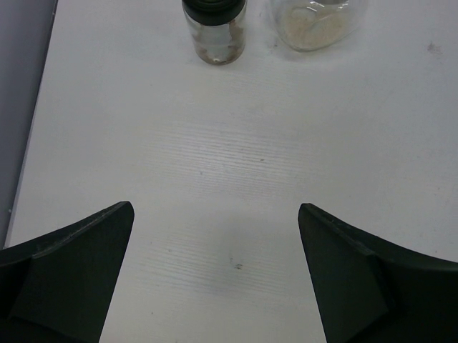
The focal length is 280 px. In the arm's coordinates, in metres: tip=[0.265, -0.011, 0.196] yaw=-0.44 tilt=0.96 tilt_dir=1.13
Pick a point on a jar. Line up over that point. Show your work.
Jar: at (215, 21)
Going straight down, the gripper lands at: (223, 201)
Error right in the image ≈ -0.005 m
Error up in the image ≈ 0.167 m
Image right, in the arm's axes = (cos(yaw), sin(yaw)) = (cos(-0.44), sin(-0.44)) = (0.905, -0.426)
Image up, in the arm's axes = (-sin(yaw), cos(yaw)) = (0.426, 0.905)
Move = error right · image right + error up · image up = -0.005 · (0.905, -0.426) + 0.167 · (0.426, 0.905) = (0.067, 0.153) m
Goal = tip + move = (0.265, -0.011) + (0.067, 0.153) = (0.332, 0.142) m
Distance to move = √(0.067² + 0.153²) = 0.167 m
Lined up before the move (within 0.02 m)? 0.167 ≥ 0.02, so no
